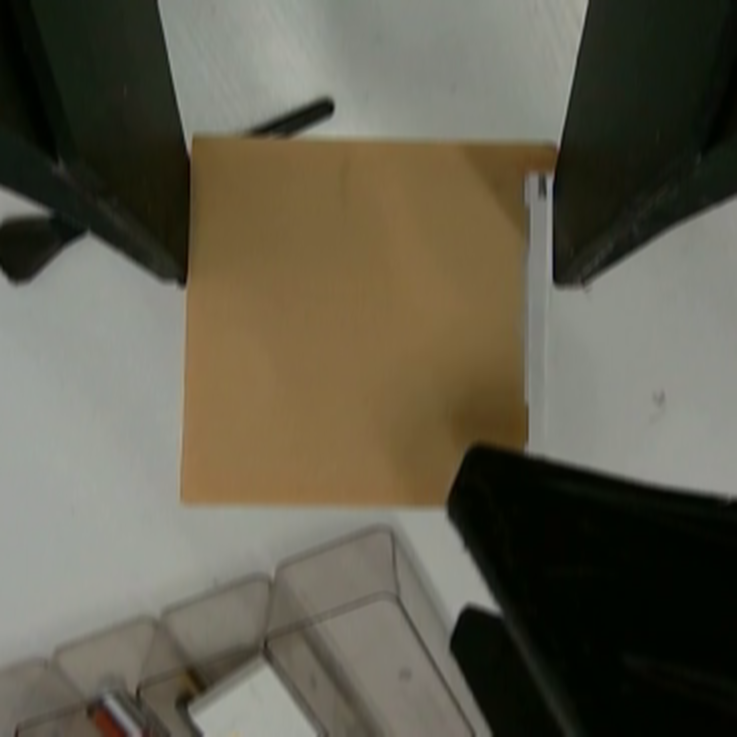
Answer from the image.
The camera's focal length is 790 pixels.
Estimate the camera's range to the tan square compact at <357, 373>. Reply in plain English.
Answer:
Approximately 6 inches.
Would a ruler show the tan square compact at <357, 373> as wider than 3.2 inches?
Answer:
Nope.
